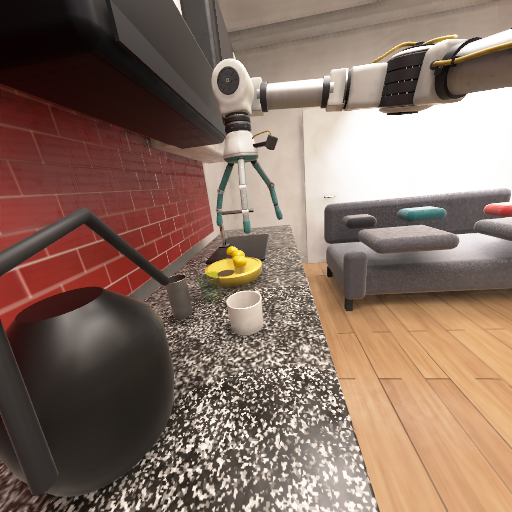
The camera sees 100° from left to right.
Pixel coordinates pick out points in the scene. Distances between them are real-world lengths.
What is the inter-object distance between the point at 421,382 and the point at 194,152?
1.958m

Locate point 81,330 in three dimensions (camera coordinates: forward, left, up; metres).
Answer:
(0.251, 0.206, -0.088)

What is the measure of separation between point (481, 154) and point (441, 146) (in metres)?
0.529

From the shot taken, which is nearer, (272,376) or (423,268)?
(272,376)

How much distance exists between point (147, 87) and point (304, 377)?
675mm

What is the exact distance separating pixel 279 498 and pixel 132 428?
0.197 m

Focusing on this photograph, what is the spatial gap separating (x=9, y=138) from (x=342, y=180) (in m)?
3.125

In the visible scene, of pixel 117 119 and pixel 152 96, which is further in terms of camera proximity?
pixel 117 119

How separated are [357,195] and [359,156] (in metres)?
0.502

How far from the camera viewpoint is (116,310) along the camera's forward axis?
29.0cm

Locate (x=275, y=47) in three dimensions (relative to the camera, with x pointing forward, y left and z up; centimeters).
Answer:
(265.1, -24.3, 260.0)

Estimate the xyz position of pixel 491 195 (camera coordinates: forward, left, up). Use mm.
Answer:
(2381, -2637, 678)

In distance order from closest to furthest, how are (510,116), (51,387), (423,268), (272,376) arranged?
(51,387)
(272,376)
(423,268)
(510,116)

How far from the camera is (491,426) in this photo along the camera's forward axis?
1.061 meters

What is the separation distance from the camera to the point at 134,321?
29.6 cm

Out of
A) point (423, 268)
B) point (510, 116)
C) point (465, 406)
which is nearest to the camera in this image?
point (465, 406)

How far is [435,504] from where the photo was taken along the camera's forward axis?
837mm

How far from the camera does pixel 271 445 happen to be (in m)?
0.301

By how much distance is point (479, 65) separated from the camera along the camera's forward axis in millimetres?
290

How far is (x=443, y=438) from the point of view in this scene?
3.398 ft

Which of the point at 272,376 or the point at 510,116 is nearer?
the point at 272,376

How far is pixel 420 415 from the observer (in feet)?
3.749

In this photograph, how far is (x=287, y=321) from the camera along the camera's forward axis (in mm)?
565
